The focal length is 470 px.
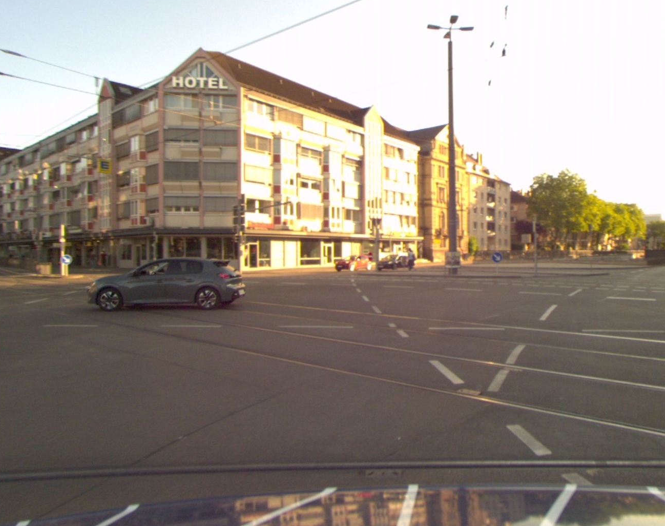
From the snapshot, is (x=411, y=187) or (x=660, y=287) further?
(x=411, y=187)

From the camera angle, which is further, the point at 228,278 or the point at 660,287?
the point at 660,287

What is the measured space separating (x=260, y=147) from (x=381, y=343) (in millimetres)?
39581

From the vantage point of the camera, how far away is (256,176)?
147ft

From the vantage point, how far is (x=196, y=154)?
4343 cm

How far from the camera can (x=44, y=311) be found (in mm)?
14981

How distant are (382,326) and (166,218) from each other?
42.9 metres

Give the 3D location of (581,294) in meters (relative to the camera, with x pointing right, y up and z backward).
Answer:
(9.23, -1.16, -15.89)

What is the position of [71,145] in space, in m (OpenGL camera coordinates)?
(-29.77, 13.94, -61.05)

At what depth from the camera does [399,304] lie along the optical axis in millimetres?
14184

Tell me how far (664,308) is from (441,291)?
7.67m

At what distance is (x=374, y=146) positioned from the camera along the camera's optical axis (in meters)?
56.7

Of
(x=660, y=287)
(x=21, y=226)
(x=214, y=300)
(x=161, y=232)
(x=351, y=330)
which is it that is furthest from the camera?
(x=21, y=226)

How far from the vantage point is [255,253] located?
5510cm

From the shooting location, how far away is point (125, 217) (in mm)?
50846

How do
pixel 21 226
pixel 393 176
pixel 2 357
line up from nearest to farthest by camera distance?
pixel 2 357 < pixel 393 176 < pixel 21 226

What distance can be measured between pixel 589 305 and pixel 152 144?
41962 mm

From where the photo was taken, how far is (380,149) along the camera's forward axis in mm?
57891

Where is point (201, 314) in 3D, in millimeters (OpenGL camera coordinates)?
(-3364, -1359, -13397)

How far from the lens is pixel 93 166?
56.6m

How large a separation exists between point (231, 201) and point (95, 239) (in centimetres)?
2170

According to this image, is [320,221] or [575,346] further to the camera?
[320,221]

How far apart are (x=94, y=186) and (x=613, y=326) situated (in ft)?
189
